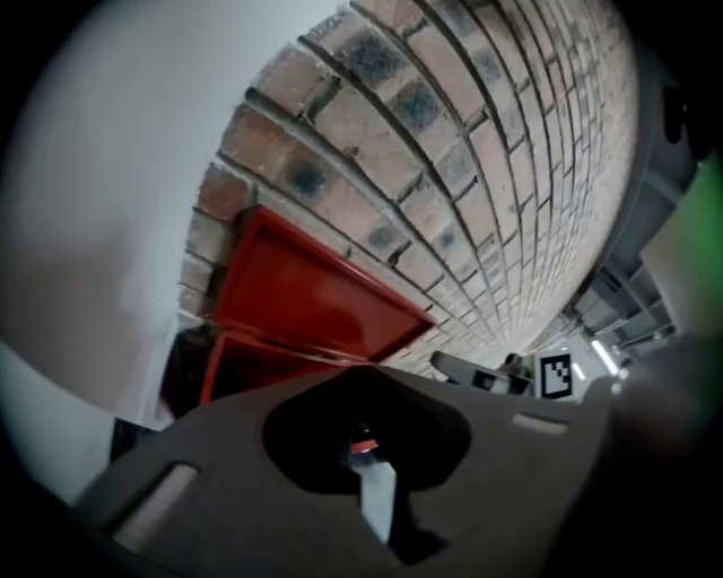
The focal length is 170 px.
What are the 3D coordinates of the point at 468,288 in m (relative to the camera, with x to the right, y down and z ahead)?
(0.248, 0.009, 0.355)

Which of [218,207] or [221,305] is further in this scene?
[221,305]

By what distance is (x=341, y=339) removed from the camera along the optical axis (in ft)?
1.05

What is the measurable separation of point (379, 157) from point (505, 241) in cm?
30.9

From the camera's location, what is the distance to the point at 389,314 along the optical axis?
0.30m

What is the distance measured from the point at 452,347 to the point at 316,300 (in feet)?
2.20

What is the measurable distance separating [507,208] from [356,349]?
0.40m

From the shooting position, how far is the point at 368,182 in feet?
0.52

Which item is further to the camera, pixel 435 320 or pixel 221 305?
pixel 435 320

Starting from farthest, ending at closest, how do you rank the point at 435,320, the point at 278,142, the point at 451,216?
1. the point at 435,320
2. the point at 451,216
3. the point at 278,142

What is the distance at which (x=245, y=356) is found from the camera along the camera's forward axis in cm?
25.3

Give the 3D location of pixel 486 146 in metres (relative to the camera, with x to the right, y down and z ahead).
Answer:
(0.157, -0.173, 0.148)

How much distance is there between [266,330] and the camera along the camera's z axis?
0.843ft

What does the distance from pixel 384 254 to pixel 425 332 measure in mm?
215

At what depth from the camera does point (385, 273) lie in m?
0.26

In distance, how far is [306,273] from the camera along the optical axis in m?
0.21

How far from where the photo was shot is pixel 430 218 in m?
0.21
